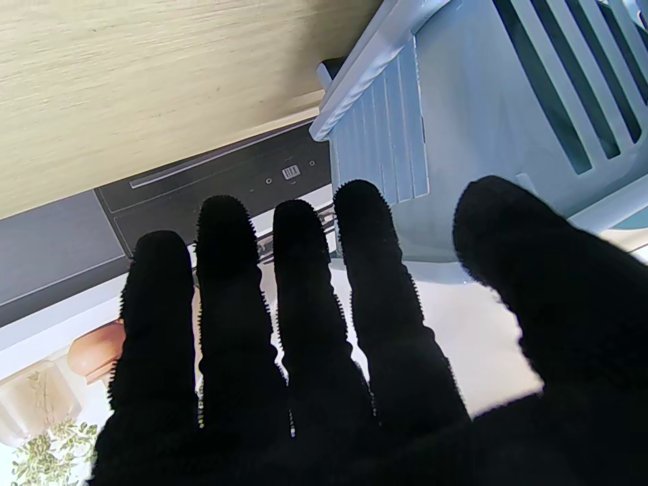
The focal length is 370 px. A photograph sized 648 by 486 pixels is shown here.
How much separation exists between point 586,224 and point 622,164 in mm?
49

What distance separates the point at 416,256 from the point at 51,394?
1.568 ft

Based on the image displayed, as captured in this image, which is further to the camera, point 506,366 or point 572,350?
point 506,366

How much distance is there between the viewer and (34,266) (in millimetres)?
438

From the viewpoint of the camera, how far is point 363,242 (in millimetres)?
105

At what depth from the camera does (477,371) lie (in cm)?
66.9

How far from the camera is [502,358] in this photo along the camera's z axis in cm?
69.1

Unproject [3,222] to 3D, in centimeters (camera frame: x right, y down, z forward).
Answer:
(-38.1, -2.4, 42.0)

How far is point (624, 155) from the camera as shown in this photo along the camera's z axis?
0.184 meters

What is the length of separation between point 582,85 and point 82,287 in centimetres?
53.5

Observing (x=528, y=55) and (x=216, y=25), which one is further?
(x=216, y=25)

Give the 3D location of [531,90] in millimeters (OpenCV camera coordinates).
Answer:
(99, -73, 178)

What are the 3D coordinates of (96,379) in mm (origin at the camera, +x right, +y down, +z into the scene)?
(-291, 174, 459)

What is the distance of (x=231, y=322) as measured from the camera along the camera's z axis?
0.091 metres

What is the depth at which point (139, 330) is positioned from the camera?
86mm

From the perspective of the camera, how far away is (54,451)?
42.3cm

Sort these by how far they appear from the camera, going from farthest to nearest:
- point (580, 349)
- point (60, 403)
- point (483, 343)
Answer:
point (483, 343) > point (60, 403) > point (580, 349)

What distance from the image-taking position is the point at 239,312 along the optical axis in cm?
9.3

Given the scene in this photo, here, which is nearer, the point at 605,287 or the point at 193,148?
the point at 605,287

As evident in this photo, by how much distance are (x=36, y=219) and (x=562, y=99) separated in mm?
539

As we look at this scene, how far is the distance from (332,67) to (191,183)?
0.257 meters

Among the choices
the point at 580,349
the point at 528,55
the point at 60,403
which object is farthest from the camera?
the point at 60,403

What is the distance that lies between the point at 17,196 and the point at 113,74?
8.69 inches
